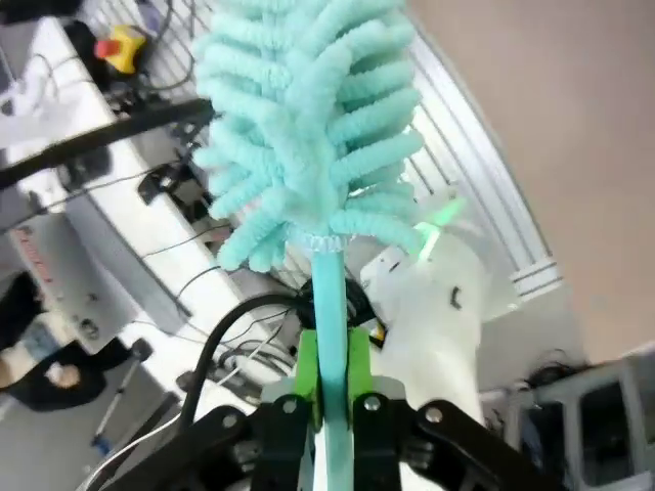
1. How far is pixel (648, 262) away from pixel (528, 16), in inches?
12.1 in
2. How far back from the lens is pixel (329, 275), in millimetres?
109 mm
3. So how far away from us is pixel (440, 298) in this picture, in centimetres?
43.2 cm
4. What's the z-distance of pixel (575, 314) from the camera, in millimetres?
392 mm
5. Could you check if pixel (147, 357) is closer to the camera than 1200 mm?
yes
